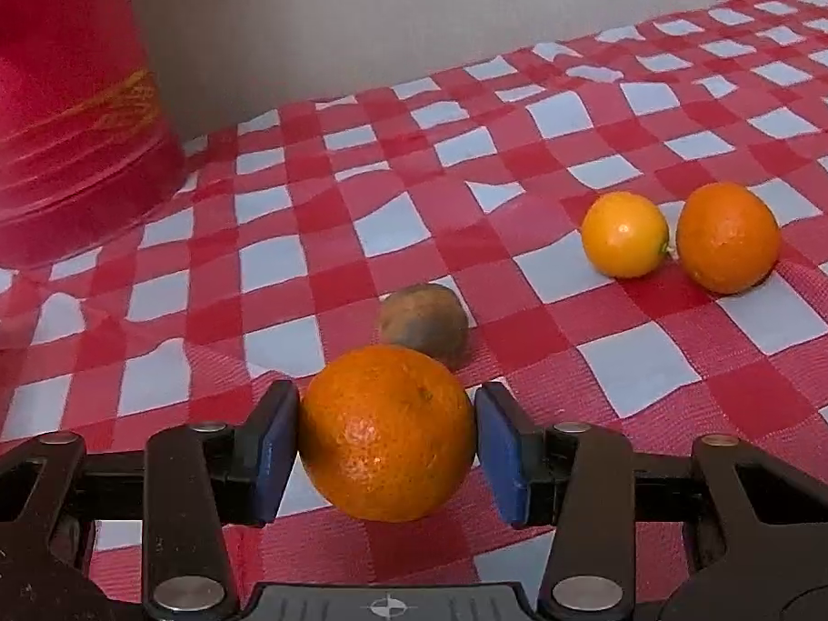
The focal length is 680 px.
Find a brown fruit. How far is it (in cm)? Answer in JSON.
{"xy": [423, 323], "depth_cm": 20.9}
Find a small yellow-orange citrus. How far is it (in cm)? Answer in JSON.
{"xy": [623, 234], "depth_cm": 22.9}
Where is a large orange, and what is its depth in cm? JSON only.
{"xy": [387, 432], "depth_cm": 12.9}
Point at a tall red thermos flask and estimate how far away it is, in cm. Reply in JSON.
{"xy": [13, 5], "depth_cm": 28.5}
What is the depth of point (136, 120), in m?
0.362
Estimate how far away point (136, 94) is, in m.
0.363
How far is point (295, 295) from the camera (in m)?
0.277
